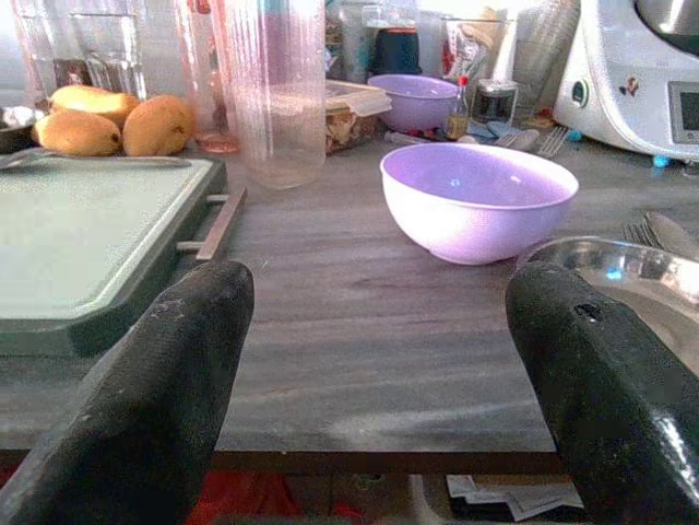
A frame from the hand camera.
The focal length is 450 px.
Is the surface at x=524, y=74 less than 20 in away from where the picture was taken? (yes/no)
No
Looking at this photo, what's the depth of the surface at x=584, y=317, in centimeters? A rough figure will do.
7 cm
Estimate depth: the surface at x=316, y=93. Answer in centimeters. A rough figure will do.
42 cm
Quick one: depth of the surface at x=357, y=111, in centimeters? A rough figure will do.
50 cm
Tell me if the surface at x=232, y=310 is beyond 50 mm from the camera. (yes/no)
Yes
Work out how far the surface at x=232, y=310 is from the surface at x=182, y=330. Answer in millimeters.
20 mm
